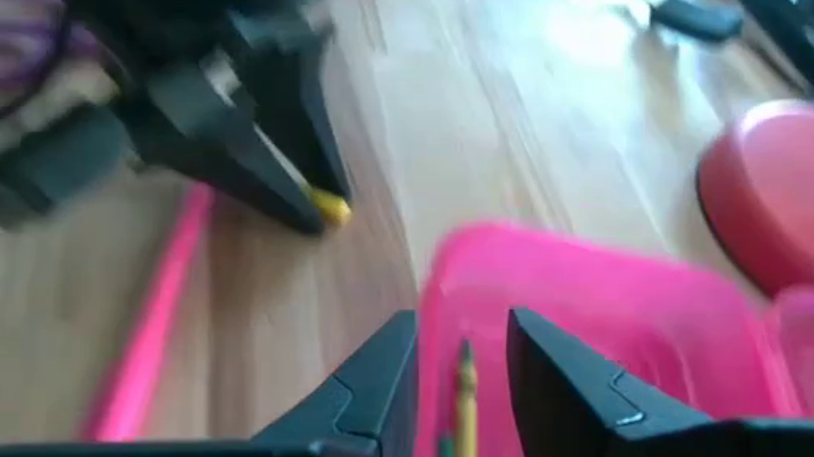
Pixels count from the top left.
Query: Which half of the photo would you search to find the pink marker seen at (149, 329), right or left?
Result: left
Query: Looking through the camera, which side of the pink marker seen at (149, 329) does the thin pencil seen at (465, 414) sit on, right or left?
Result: right
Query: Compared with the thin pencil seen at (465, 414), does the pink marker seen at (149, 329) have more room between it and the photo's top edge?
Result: no
